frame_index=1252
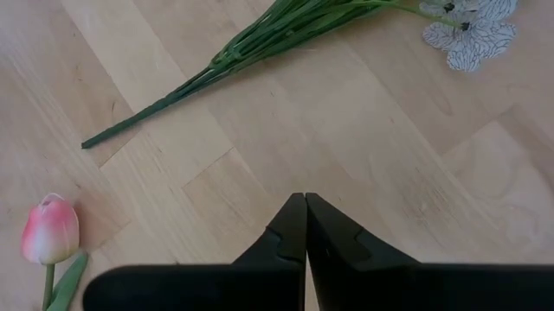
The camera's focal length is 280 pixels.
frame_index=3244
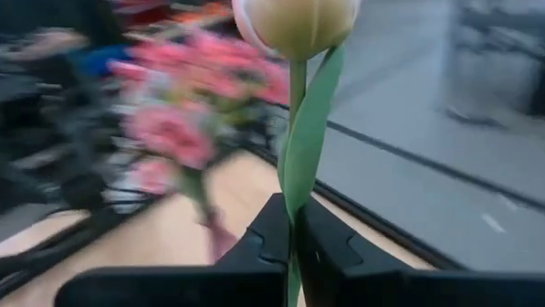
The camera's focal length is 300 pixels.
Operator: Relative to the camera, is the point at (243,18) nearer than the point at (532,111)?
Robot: yes
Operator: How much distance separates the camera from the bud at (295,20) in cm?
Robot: 8.0 centimetres
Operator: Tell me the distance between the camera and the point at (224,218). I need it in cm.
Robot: 58.4 centimetres
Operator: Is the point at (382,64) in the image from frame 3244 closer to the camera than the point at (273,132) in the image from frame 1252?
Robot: no
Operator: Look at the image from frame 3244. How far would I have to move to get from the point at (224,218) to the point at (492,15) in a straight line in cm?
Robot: 280.8 centimetres
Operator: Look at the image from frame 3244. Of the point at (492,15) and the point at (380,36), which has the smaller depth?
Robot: the point at (492,15)
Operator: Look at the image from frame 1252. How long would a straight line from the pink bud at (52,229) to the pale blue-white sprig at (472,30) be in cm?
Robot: 26.4 centimetres
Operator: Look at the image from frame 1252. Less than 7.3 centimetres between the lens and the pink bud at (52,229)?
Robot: no
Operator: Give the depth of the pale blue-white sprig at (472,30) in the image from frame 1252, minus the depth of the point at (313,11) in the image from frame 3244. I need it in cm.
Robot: 5.1 centimetres
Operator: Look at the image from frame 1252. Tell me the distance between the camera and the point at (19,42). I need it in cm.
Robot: 21.7 centimetres
